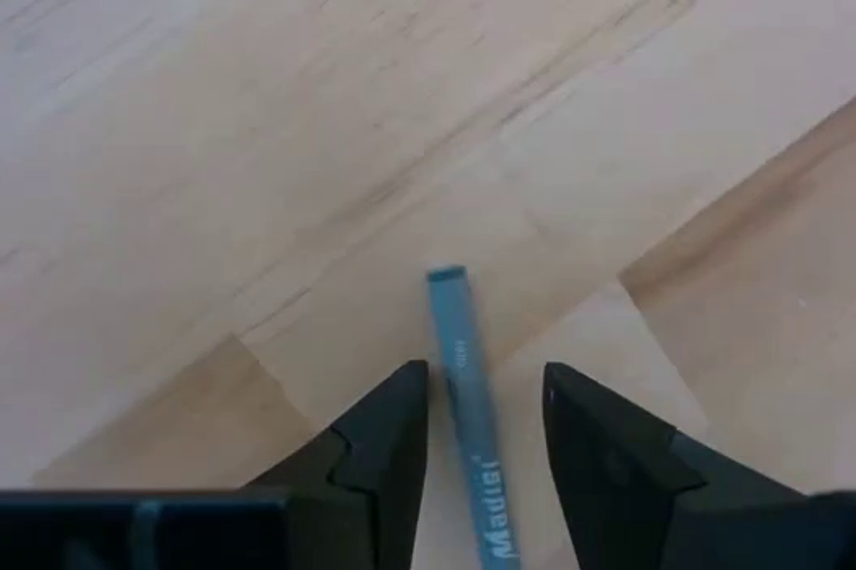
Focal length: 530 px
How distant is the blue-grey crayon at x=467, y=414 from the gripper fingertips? 0.9 cm from the fingertips.
